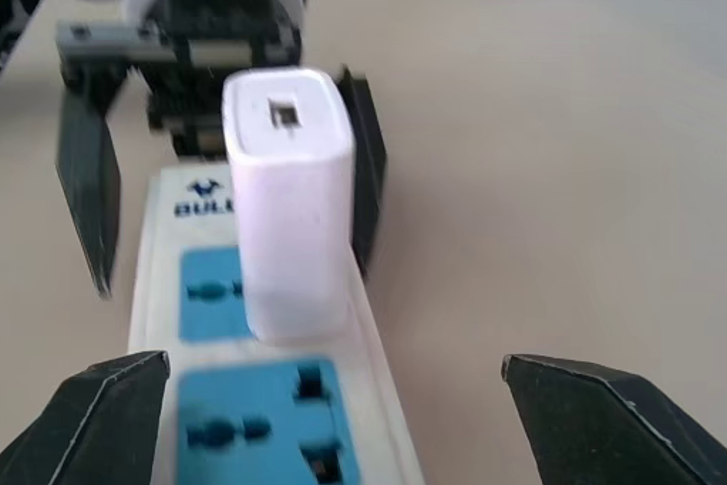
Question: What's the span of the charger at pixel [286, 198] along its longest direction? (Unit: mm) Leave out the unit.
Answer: 61

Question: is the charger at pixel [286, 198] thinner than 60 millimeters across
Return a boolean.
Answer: True

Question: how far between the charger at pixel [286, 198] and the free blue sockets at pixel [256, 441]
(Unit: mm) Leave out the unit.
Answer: 49

